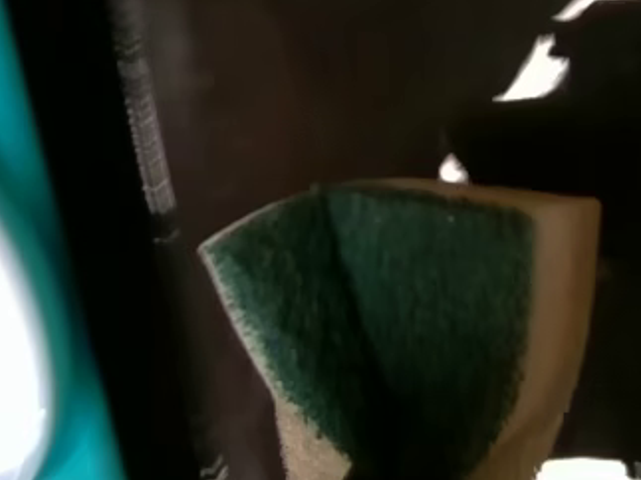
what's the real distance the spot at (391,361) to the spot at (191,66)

That's roughly 14.0 centimeters.

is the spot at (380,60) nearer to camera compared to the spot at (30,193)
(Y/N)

Y.

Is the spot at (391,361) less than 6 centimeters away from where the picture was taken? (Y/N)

N.

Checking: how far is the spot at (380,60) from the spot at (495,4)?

Just about 3.4 centimeters.

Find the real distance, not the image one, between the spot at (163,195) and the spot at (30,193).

Around 6.2 centimeters.

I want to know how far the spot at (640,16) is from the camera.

The depth is 14.9 centimeters.

